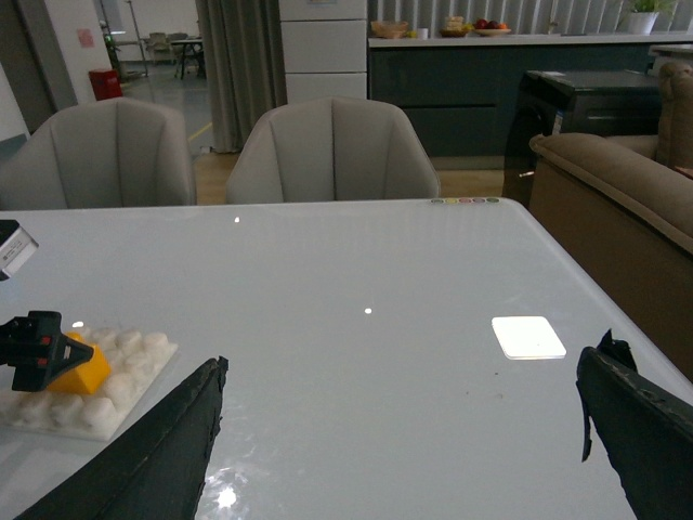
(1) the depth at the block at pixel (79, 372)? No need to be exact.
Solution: 38 centimetres
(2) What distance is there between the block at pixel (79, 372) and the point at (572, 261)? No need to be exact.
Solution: 67 centimetres
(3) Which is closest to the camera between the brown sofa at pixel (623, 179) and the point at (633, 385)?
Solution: The point at (633, 385)
